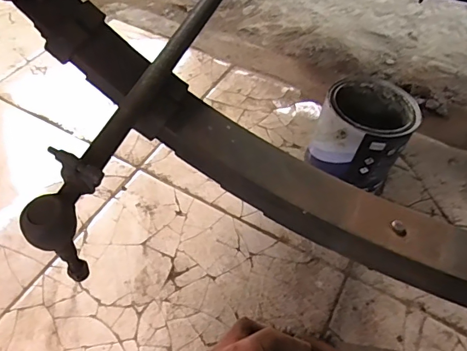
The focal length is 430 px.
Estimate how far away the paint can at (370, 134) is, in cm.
77.6
